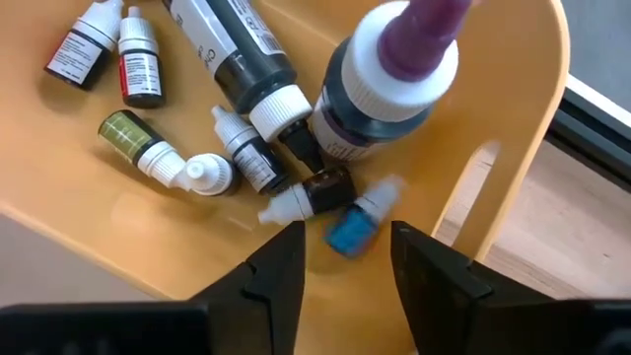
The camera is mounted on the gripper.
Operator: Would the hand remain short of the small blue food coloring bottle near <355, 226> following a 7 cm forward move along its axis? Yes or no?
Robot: No.
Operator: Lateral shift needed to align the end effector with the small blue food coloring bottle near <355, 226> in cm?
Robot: Just about 0.6 cm to the right.
